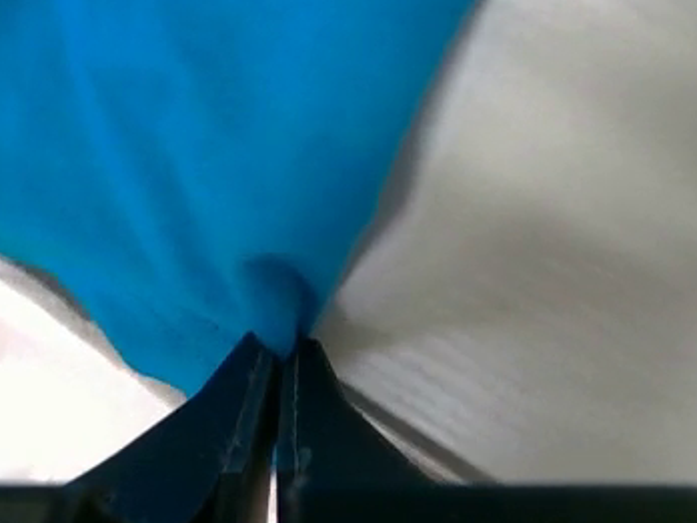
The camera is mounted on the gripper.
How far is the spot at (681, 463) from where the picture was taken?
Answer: 0.124 meters or so.
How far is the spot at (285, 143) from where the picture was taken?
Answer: 0.124 meters or so.
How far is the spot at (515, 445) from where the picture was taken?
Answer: 0.140 meters or so.
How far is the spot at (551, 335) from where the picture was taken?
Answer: 0.122 meters or so.
